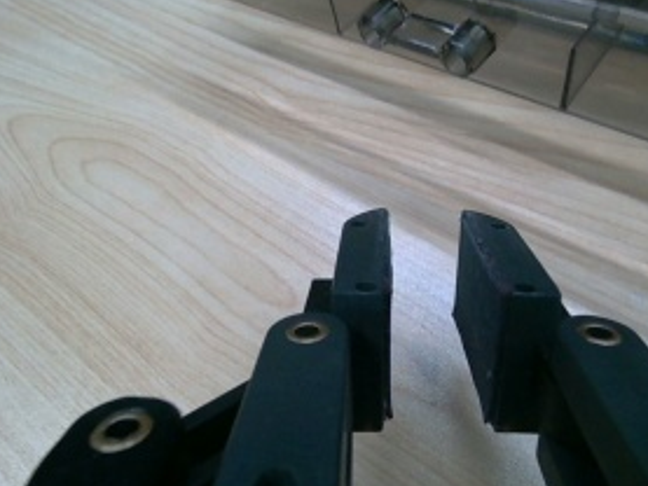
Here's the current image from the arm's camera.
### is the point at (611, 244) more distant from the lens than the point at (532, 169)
No.

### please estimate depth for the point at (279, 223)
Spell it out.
Fifteen centimetres.

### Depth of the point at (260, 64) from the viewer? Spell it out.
Twenty-one centimetres.

